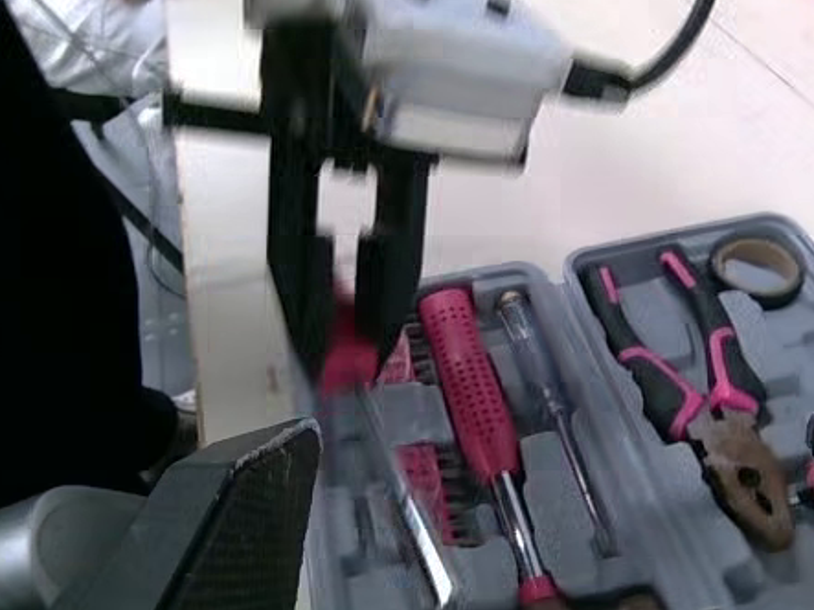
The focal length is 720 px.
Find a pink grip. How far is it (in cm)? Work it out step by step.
Location: (474, 399)
Endpoints: (445, 393), (494, 377)
Apparent size = √((494 − 445)² + (393 − 377)²) = 52 px
Physical size ≈ 2.1 cm
Depth = focal length × physical size ÷ apparent size = 720 × 2.1 ÷ 52 = 29.1 cm
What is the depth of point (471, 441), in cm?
27.8
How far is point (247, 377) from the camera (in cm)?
32.6
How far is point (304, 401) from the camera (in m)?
0.298
